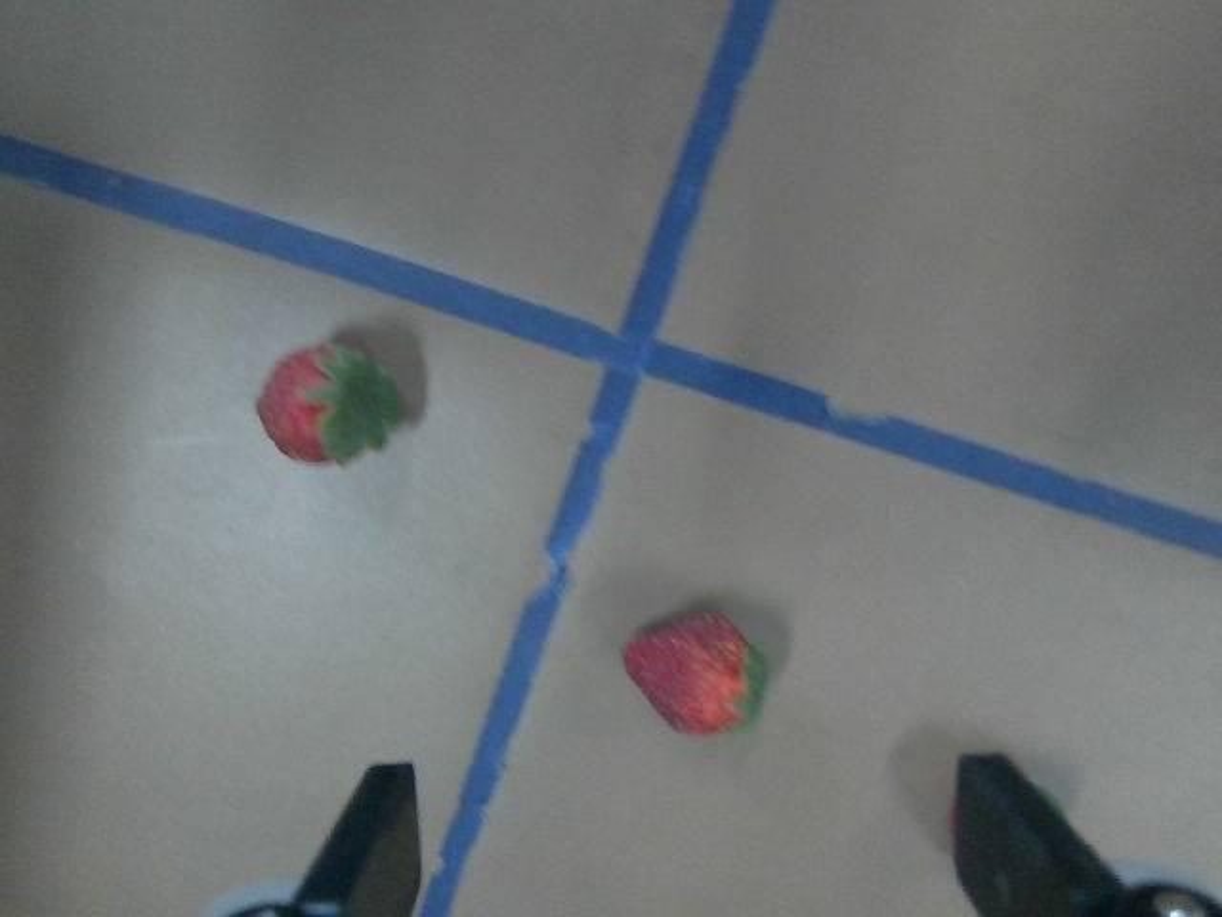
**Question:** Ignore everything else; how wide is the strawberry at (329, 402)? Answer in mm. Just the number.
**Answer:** 32

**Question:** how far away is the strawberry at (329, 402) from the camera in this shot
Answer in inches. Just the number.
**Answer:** 8.2

